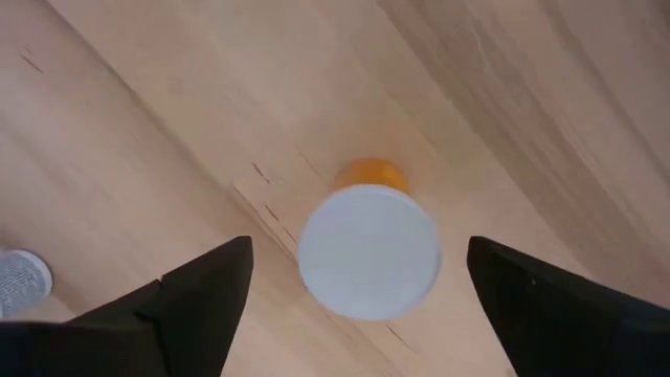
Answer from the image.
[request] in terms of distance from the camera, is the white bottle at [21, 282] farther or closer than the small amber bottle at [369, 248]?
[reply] farther
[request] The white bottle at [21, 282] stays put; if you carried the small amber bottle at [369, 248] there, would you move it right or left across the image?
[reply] left
